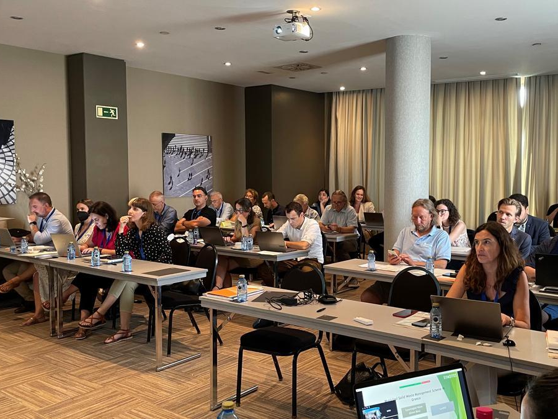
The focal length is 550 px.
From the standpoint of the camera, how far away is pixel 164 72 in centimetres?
955

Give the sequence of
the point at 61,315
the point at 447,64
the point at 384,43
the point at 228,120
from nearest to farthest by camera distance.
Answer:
the point at 61,315, the point at 384,43, the point at 447,64, the point at 228,120

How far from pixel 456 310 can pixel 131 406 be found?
2.44m

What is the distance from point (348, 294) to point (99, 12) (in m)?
4.51

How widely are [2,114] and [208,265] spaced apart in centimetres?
408

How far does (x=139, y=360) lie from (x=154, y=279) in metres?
0.89

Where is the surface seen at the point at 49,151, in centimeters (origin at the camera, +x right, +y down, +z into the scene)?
(-324, -82, 804)

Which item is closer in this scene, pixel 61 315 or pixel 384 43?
pixel 61 315

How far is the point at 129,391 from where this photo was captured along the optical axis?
427 cm

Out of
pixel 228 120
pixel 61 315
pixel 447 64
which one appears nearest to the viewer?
pixel 61 315

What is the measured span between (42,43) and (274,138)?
455 cm

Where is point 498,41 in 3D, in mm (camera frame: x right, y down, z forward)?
(2874, -2197, 7061)

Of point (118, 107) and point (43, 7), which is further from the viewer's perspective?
point (118, 107)

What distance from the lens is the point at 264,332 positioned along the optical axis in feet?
12.9

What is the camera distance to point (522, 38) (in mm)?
6850

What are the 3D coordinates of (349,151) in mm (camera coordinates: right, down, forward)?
(1547, -1255, 11924)

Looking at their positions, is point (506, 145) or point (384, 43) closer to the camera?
point (384, 43)

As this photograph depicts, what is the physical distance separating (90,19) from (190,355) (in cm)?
384

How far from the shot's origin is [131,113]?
9.12 m

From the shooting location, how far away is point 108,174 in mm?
8371

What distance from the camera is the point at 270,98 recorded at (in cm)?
1070

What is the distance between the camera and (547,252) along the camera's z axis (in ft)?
15.5

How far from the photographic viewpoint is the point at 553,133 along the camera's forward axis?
9657 mm
